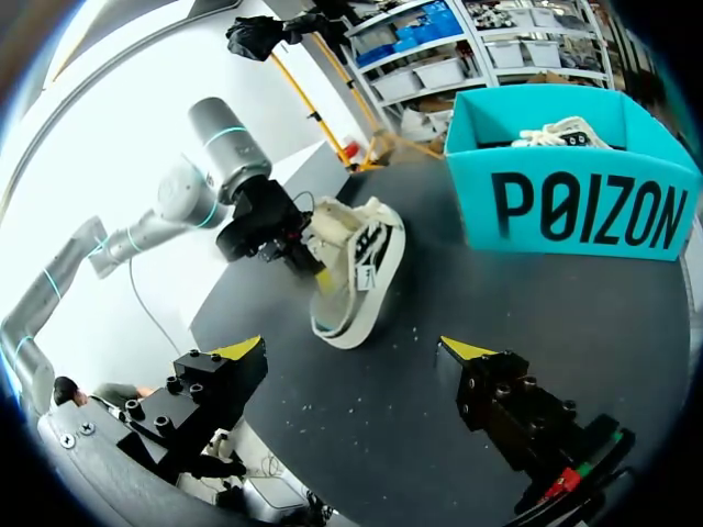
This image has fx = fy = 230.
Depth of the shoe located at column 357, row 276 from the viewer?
295 millimetres.

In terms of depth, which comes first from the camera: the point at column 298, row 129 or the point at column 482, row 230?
The point at column 482, row 230.

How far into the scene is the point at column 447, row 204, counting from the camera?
393 millimetres.

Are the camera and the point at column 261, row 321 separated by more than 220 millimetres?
Yes.

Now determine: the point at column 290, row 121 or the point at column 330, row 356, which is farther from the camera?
The point at column 290, row 121.

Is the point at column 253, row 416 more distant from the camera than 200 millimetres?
Yes.

